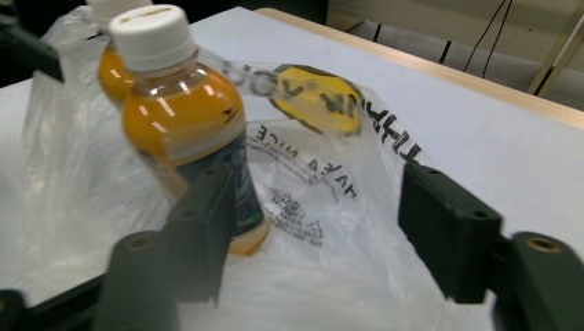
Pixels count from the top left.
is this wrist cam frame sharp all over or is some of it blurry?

Some of it is blurry, especially the gripper fingers up close, and the image is a bit soft overall.

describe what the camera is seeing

Two bottles of orange liquid with white caps are with a clear plastic bag on a white tabletop, one bottle in front and the other partly cut off behind it. The bag has black printed text and a yellow logo, seen upside down. Dark gripper fingers reach in from the bottom of the frame.

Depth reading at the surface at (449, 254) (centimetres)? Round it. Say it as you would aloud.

seven centimetres

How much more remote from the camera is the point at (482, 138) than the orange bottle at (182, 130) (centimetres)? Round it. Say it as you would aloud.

sixteen centimetres

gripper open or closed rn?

open

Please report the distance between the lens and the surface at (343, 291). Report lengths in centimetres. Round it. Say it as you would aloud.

twenty centimetres

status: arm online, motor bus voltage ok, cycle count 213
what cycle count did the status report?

The status reported a cycle count of 213.

